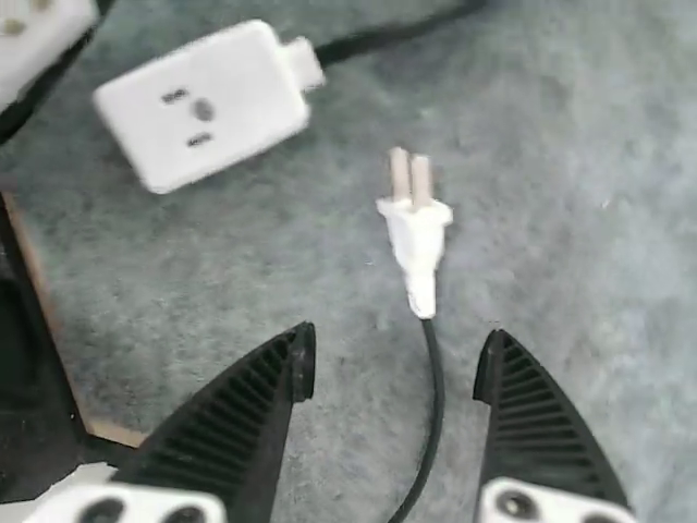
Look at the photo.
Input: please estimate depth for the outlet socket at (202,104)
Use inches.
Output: 5.0 inches
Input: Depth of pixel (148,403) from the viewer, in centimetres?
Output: 17.3 centimetres
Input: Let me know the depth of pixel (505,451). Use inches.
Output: 3.5 inches
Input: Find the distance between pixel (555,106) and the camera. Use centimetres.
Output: 15.0 centimetres
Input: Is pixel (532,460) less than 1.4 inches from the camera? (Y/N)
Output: N
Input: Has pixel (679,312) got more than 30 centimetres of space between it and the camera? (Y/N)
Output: N
